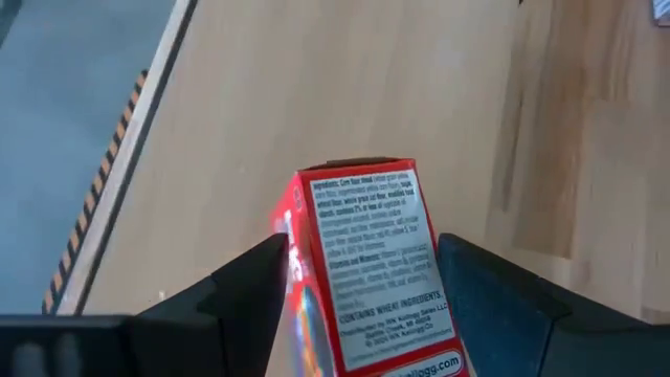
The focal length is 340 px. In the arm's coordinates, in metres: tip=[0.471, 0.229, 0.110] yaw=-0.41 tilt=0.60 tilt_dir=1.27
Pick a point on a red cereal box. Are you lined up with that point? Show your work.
Red cereal box: at (365, 261)
Going straight down, the gripper lands at: (368, 250)
Error right in the image ≈ -0.001 m
Error up in the image ≈ -0.004 m
Image right, in the arm's axes = (cos(yaw), sin(yaw)) = (cos(-0.41), sin(-0.41)) = (0.917, -0.399)
Image up, in the arm's axes = (-sin(yaw), cos(yaw)) = (0.399, 0.917)
Move = error right · image right + error up · image up = -0.001 · (0.917, -0.399) + (-0.004) · (0.399, 0.917) = (-0.003, -0.003) m
Target = tip + move = (0.471, 0.229) + (-0.003, -0.003) = (0.468, 0.226) m
Length of the move = √((-0.003)² + (-0.003)²) = 0.004 m
Lined up (within 0.02 m)? 0.004 < 0.02, so yes
